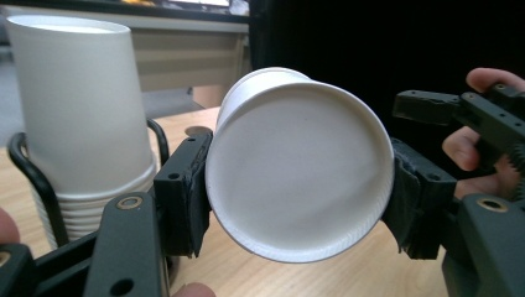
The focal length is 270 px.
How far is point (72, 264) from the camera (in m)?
0.066
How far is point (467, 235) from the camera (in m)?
0.061
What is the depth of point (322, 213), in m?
0.092
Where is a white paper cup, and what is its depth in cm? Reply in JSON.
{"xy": [300, 162], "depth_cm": 9.0}
